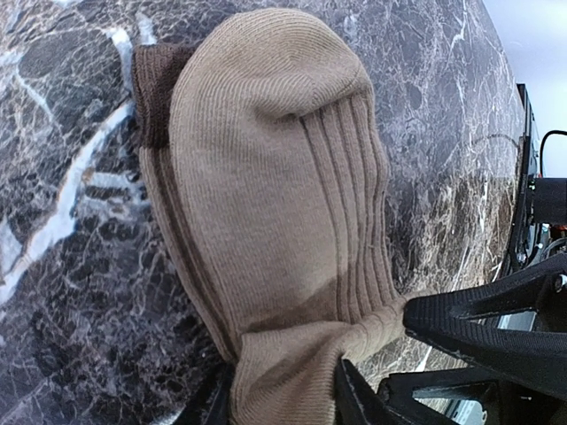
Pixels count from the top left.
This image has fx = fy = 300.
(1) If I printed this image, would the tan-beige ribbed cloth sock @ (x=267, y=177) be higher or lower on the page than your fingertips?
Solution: The tan-beige ribbed cloth sock @ (x=267, y=177) is higher in the image.
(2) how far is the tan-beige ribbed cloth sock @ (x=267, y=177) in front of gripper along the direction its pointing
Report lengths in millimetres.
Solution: 23 mm from the fingertips.
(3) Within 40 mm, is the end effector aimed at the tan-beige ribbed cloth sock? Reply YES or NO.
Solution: NO
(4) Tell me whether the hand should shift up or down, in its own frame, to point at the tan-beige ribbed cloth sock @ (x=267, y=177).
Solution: Go up.
